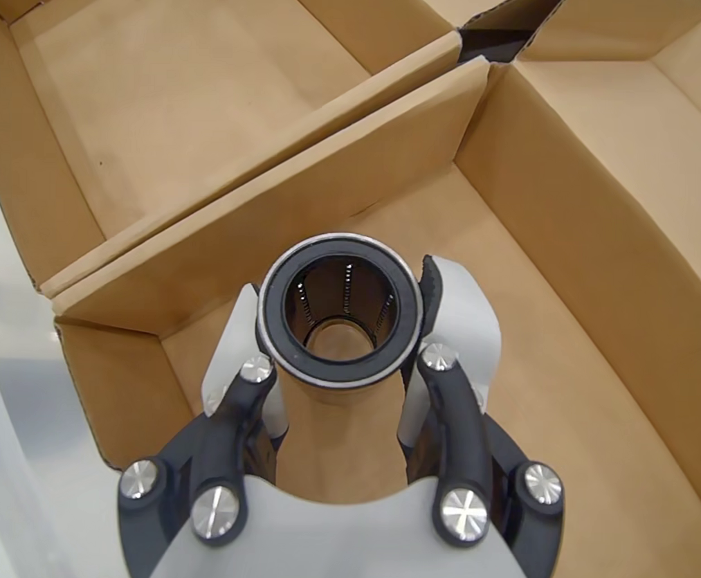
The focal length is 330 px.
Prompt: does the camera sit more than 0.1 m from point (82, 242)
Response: yes

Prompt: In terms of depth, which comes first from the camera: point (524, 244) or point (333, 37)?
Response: point (524, 244)

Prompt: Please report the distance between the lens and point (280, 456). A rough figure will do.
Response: about 0.17 m

